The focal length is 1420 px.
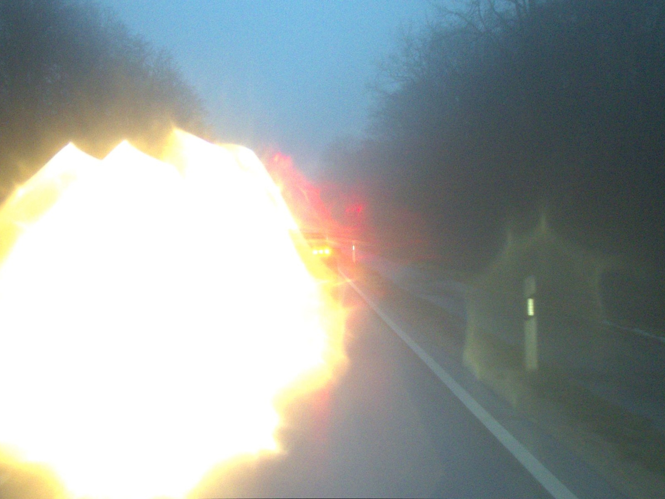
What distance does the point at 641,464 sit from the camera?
942cm

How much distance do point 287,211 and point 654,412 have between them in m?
13.6

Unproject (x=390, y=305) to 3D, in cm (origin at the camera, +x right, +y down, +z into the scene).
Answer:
(102, 98, 2502)

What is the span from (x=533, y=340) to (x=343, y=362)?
10.0 metres

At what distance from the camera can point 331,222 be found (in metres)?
25.0

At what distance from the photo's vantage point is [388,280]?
82.5 ft

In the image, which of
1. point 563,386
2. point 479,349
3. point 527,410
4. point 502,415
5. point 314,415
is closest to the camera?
point 502,415

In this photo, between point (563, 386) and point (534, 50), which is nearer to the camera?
point (563, 386)

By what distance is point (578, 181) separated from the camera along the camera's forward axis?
46.5 m

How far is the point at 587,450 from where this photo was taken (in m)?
10.3

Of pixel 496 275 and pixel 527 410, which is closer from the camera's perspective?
pixel 527 410

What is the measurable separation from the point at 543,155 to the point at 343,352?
103 ft

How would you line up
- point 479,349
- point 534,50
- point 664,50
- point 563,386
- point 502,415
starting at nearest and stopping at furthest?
point 502,415
point 563,386
point 479,349
point 664,50
point 534,50

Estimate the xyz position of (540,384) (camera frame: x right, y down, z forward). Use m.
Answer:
(2.19, 1.41, 15.01)

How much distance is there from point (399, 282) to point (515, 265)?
382 inches

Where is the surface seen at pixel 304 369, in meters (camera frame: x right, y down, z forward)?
(-0.50, 2.08, 25.04)

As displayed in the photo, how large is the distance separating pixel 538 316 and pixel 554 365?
0.57 meters

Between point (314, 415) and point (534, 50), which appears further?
point (534, 50)

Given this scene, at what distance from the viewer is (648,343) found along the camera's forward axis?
67.9 ft

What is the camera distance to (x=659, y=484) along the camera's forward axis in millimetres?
8744

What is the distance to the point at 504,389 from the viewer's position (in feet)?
49.4

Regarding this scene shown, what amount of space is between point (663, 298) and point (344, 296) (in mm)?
15432

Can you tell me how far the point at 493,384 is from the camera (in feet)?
49.0
